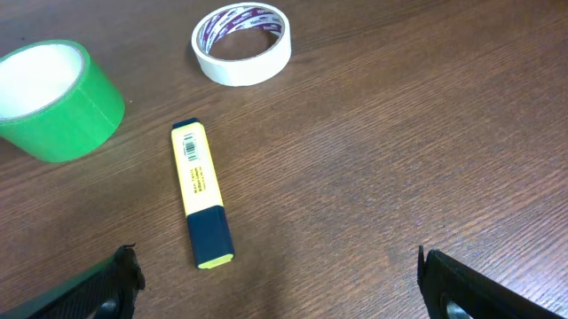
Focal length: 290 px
Cutting a taut straight cable from the camera to each object, which object, the green tape roll at [62, 102] or the pale tape roll at [243, 16], gets the shorter cable? Format: JSON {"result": "the green tape roll"}
Towing the pale tape roll at [243, 16] and the green tape roll at [62, 102] away from the lens together, is the pale tape roll at [243, 16] the trailing one? Format: JSON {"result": "no"}
Starting above the pale tape roll at [243, 16], does the gripper need to move left in the image to reach the green tape roll at [62, 102]? Format: JSON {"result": "yes"}
To correct an aim that landed on the green tape roll at [62, 102] when the pale tape roll at [243, 16] was the target, which way in the image should it move, right or left? Format: JSON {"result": "right"}
If the photo is revealed on screen with an upward wipe, which of the pale tape roll at [243, 16] or the green tape roll at [62, 102] shows up first? Format: JSON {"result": "the green tape roll"}
